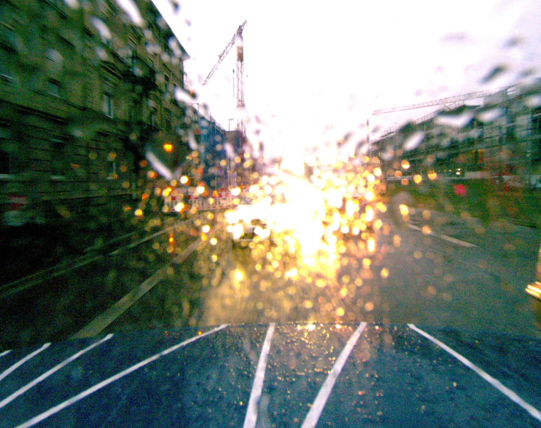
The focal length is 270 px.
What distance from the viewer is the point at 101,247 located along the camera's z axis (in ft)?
25.2

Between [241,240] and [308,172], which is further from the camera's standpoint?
[308,172]

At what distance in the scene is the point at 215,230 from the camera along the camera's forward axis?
50.8 feet

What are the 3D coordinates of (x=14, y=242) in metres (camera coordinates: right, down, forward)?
(-5.03, 0.54, 5.44)

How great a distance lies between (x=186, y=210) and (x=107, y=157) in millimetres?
5684

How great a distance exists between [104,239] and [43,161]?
536cm

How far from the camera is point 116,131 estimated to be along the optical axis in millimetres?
15750

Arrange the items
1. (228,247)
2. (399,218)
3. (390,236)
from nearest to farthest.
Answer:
1. (228,247)
2. (390,236)
3. (399,218)

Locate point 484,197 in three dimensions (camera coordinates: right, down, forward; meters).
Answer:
(16.34, -1.27, 20.35)

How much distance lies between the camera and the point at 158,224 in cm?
1176

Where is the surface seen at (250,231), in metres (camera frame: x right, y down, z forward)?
(-0.46, 0.37, 6.19)

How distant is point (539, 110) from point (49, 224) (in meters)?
70.1

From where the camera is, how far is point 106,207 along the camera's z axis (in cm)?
1493

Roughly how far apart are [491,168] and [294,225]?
69744 millimetres

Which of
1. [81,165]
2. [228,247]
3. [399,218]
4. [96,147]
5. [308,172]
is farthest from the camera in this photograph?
[308,172]

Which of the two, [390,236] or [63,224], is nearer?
[390,236]

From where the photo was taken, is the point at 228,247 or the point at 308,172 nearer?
the point at 228,247

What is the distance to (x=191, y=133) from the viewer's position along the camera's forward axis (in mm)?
29761

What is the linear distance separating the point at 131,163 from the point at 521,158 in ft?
215

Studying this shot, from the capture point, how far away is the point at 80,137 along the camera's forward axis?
12897 mm

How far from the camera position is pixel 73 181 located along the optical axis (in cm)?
1259

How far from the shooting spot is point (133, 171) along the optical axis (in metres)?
18.9

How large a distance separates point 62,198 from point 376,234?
13032 millimetres
